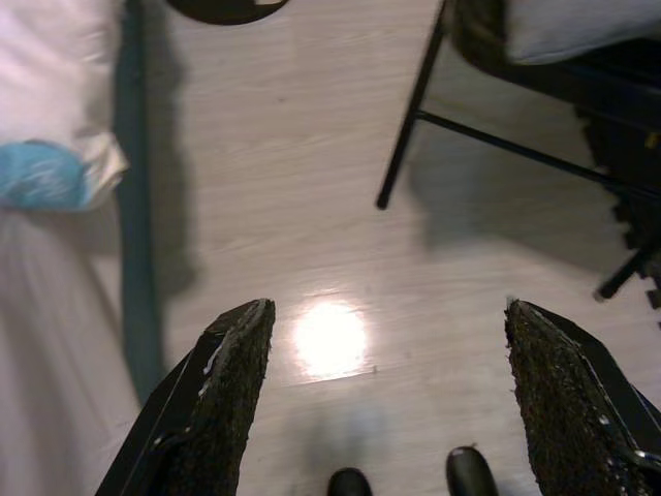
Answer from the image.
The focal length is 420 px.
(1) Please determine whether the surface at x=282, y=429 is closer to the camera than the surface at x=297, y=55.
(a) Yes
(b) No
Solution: a
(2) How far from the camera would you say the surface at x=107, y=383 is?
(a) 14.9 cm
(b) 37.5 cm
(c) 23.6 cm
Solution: b
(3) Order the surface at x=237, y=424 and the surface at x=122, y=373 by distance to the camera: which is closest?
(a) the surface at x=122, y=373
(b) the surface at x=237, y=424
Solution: b
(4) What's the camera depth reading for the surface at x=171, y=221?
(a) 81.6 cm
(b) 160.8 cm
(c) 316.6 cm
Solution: a
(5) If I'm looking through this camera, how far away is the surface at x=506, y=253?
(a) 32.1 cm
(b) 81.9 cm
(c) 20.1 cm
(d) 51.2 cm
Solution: b
